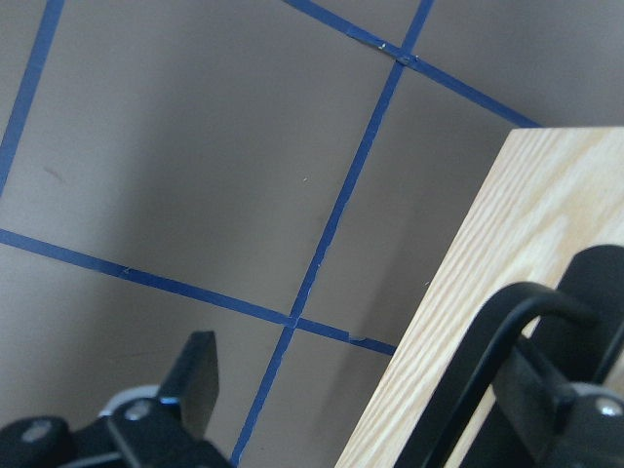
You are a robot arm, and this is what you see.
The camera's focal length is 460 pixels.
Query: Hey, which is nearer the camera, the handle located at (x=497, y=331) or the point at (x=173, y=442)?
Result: The point at (x=173, y=442).
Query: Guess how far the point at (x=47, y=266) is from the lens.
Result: Approx. 33.6 centimetres.
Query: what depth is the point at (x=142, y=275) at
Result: Approx. 35.3 centimetres.
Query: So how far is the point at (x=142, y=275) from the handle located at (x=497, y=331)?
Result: Approx. 28.9 centimetres.
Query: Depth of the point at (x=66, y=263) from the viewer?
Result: Approx. 33.9 centimetres.
